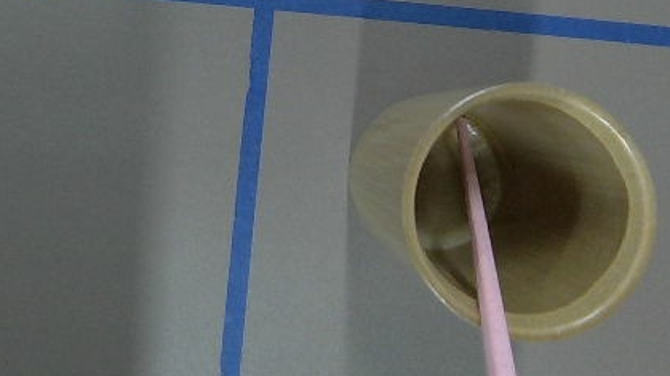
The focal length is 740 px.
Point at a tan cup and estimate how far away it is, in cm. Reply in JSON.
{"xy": [568, 196], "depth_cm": 28.6}
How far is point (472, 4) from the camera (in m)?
0.37
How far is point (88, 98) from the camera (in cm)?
36.3
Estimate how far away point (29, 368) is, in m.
0.36
